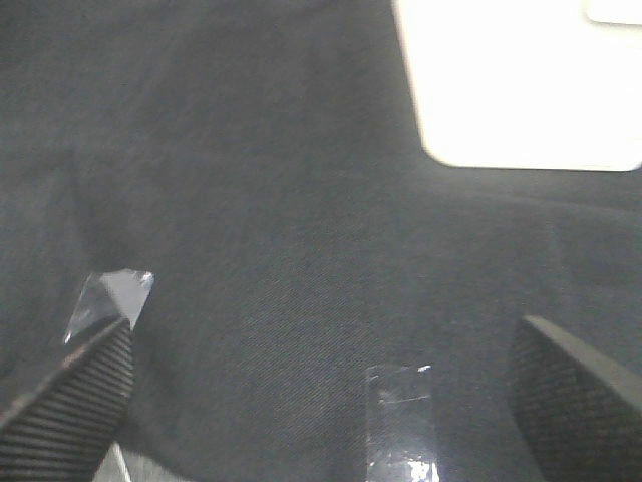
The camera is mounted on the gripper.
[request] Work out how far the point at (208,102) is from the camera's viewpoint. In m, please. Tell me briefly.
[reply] It's 0.504 meters away.
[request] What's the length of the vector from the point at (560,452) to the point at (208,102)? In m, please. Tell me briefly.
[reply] roughly 0.466 meters
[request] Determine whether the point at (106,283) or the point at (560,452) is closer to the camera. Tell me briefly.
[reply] I'd say the point at (560,452).
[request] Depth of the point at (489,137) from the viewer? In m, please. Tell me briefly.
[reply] Maybe 0.444 meters.
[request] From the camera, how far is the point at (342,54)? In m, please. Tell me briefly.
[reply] 0.566 meters or so.
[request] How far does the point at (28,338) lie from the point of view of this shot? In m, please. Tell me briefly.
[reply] I'd estimate 0.352 meters.
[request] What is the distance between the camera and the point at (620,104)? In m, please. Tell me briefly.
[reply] 0.405 meters from the camera.
